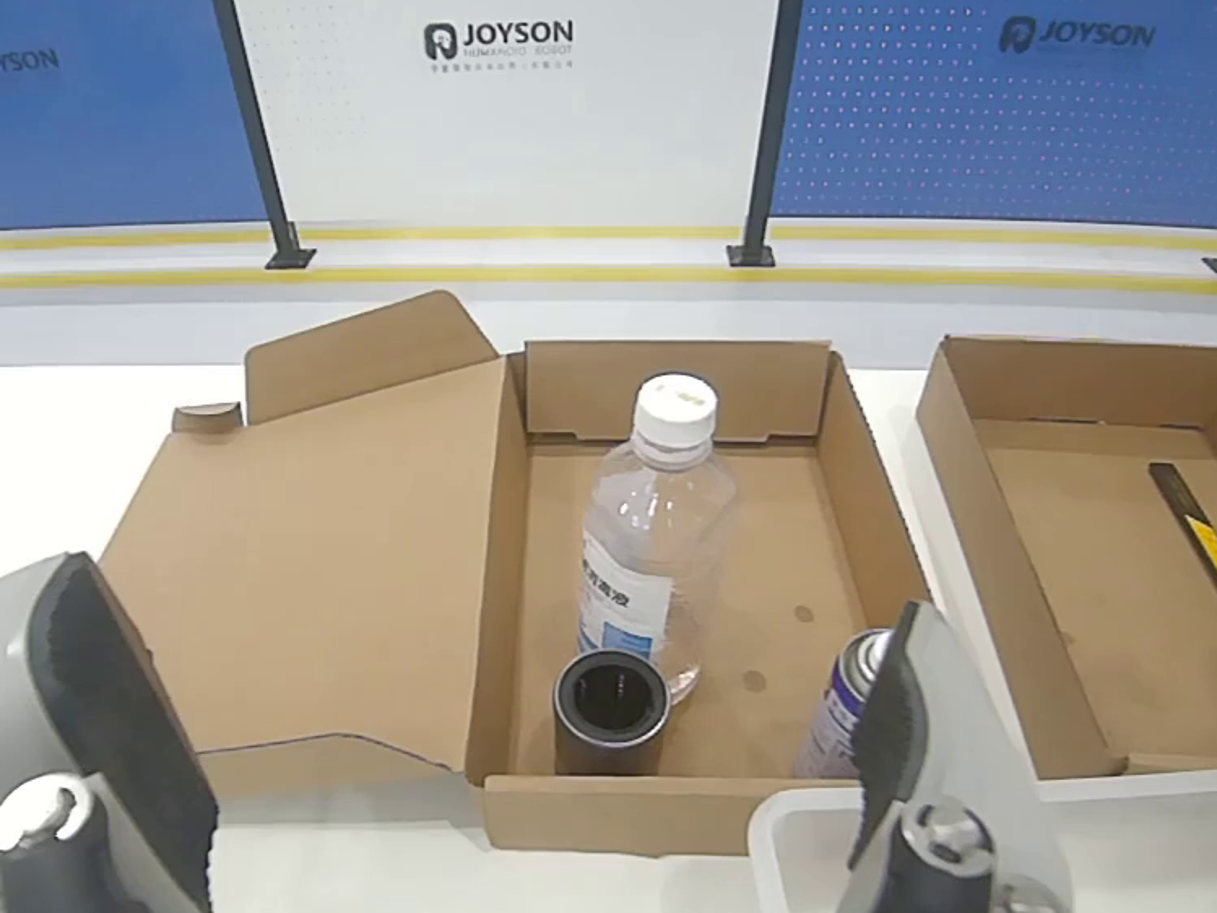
Q1. Would the black cylinder seen at (610, 694) make it through a 10 centimetres-wide passage?
A: Yes
B: No
A1. A

Q2. How far off is the bottle seen at (660, 510) from whoever took this picture?
A: 52 centimetres
B: 31 centimetres
A2. B

Q3. Estimate the bottle seen at (660, 510)'s real width, not how big it looks in the image.
A: 6 centimetres
B: 10 centimetres
A3. A

Q4. will need to grip the white cap seen at (675, 408), how wide is it
A: 5 centimetres
B: 3 centimetres
A4. B

